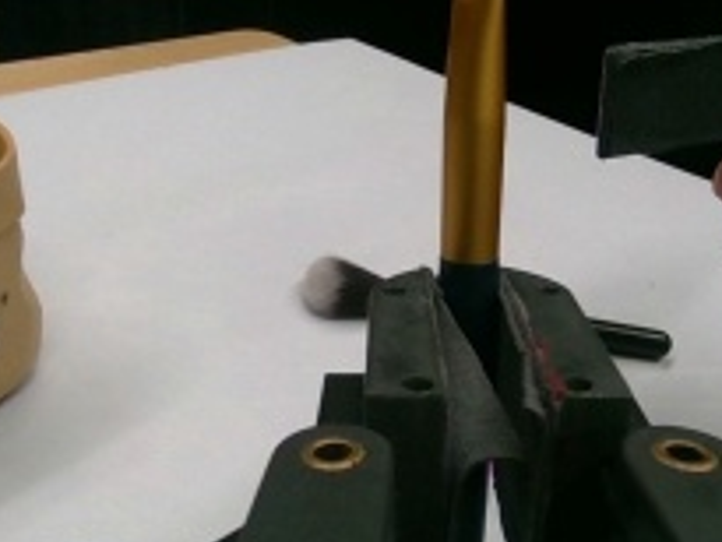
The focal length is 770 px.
Question: Say the depth of point (716, 96). Measure in inches. Number only.
Answer: 6.8

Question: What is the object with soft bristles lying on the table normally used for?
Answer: Applying makeup

Question: Please give distance of the brush @ (477, 89) from point (716, 96). Measure in inches. Number only.
Answer: 4.7

Question: Point (470, 58) or point (695, 395): which one is farther away from the camera?
Answer: point (695, 395)

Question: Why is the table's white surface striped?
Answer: It isn't striped; it's plain white.

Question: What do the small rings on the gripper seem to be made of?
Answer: Brass-coloured metal

Question: The brush @ (477, 89) is less than 2 inches from camera, true?
Answer: nope

